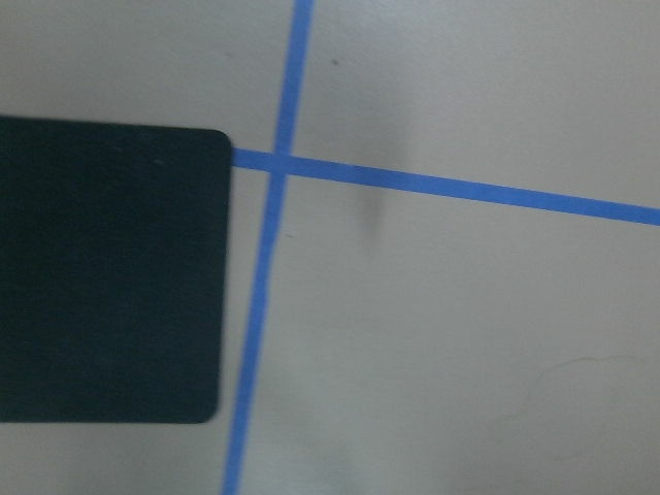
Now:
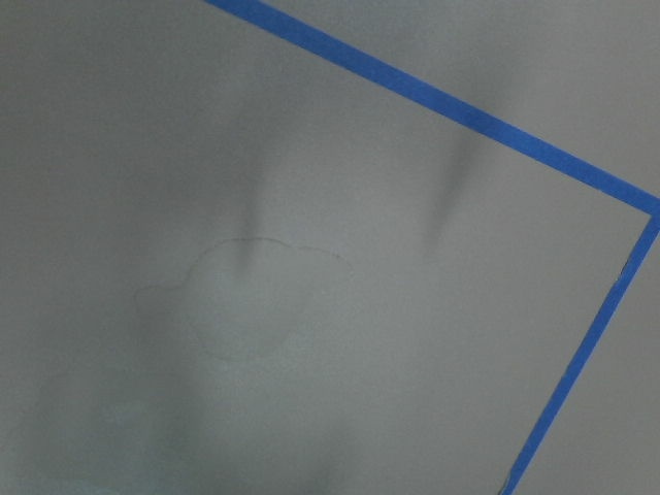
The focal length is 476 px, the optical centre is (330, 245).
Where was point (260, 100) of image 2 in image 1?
[591, 263]
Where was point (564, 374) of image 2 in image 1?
out of view
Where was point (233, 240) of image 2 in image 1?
[589, 367]
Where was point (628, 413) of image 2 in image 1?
out of view
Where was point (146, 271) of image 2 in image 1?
[533, 408]
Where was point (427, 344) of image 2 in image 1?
out of view
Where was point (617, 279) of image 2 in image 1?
out of view
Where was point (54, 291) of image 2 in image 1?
[472, 441]
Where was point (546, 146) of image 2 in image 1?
out of view
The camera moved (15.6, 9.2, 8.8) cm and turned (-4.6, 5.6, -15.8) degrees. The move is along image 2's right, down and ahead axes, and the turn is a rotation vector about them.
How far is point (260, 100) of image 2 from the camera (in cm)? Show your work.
In image 1: (591, 263)
Lens distortion: small
With the camera's turn undone = (591, 263) rotated by (4.6, -5.6, 15.8) degrees = (524, 286)
Shift in x = 524 - 260 = 264 px
Pixels from centre = 524 - 330 = 194 px
Depth = (focal length * move right - pixels from centre * move ahead) / shift = (476 * 15.6 - 194 * 8.8) / 264 = (7425.6 - 1707.2) / 264 = 5718.4 / 264 = 21.7 cm
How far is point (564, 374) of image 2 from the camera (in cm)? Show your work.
In image 1: out of view, so can't triangulate
Depth: about 28.2 cm
